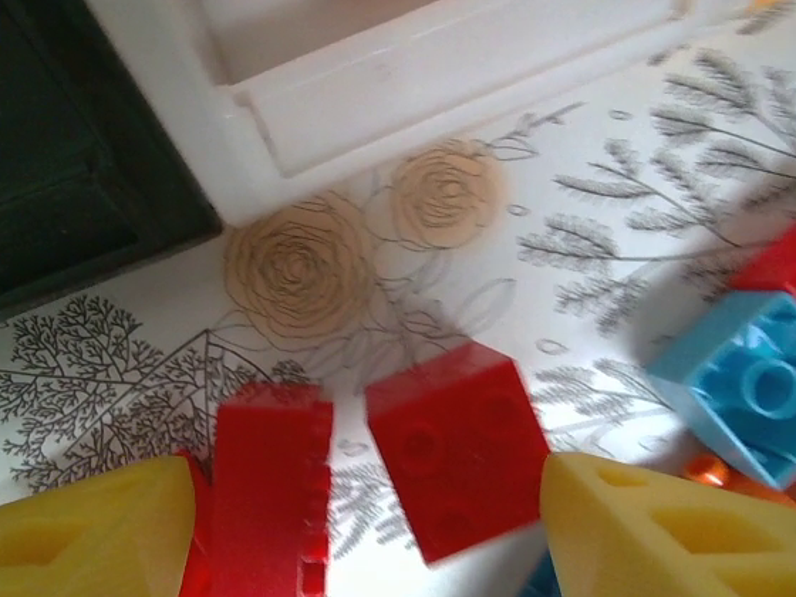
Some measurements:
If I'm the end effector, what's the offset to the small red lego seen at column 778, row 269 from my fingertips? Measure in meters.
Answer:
Right 0.098 m, up 0.017 m and forward 0.049 m.
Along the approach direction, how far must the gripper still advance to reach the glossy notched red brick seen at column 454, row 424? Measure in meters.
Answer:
0.020 m.
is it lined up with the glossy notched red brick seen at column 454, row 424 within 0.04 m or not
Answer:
Yes.
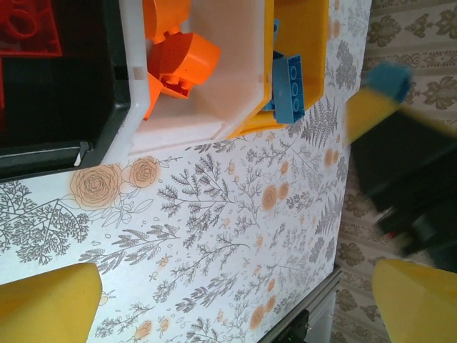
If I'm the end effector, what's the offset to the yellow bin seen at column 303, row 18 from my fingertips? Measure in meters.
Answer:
Right 0.078 m, up 0.091 m and forward 0.279 m.
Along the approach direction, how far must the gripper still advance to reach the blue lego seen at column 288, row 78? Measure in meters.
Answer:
0.206 m.
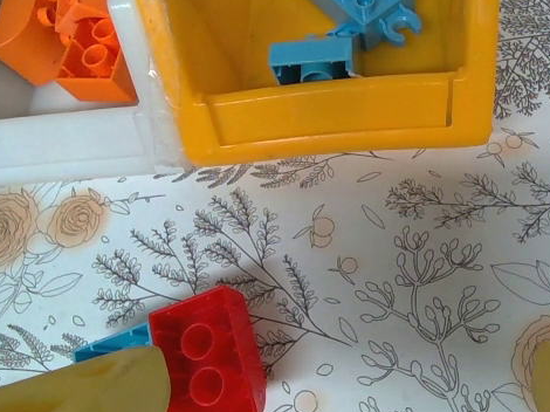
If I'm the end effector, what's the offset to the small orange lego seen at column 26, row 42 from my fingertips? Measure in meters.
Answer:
Left 0.158 m, up 0.044 m and forward 0.166 m.
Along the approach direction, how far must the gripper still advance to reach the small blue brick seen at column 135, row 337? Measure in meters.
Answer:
0.062 m.
